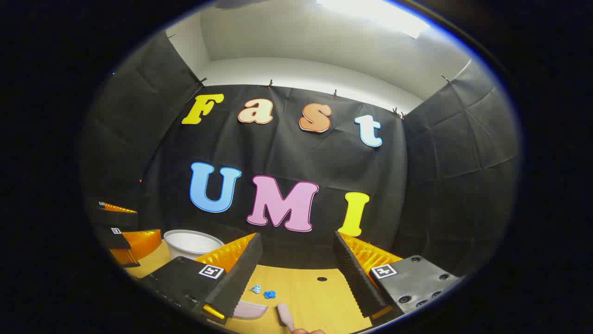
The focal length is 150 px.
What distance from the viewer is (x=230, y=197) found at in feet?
2.174

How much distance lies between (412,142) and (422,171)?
30.1cm

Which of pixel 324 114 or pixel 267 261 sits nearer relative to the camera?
pixel 267 261

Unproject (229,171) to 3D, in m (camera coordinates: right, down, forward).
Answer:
(-0.342, 0.004, 0.692)

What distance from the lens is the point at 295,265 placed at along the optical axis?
0.647m

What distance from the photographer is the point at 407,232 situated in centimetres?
64.1

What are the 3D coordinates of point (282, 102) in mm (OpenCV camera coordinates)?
(-96, -512, 887)

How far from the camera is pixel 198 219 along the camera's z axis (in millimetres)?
608

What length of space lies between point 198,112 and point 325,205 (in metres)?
1.031

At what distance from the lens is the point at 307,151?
77.7 centimetres

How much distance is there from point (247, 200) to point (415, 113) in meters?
1.481

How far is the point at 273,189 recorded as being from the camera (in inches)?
27.24

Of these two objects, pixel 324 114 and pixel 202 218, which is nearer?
pixel 202 218

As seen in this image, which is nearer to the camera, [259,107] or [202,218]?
[202,218]

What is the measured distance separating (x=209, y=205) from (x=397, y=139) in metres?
1.324

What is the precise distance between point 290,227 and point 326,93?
1117 millimetres

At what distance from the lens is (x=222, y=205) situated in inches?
25.48

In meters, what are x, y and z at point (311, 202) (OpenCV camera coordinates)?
(0.069, 0.173, 0.704)

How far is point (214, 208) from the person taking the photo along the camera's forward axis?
637 millimetres

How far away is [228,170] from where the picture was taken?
0.692 meters

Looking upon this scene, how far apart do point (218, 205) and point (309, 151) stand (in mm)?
566
